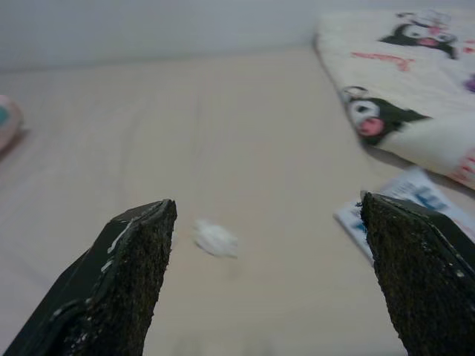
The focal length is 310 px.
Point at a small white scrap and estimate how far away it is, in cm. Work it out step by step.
Location: (213, 239)
Endpoints: (196, 232), (236, 248)
Apparent span = √((236 - 196)² + (248 - 232)²) = 43 px
True span ≈ 6.5 cm
Depth = focal length × true span / apparent span = 310 × 6.5 / 43 = 46.9 cm
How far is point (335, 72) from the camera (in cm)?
75.9
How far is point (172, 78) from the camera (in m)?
0.851
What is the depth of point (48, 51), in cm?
92.3
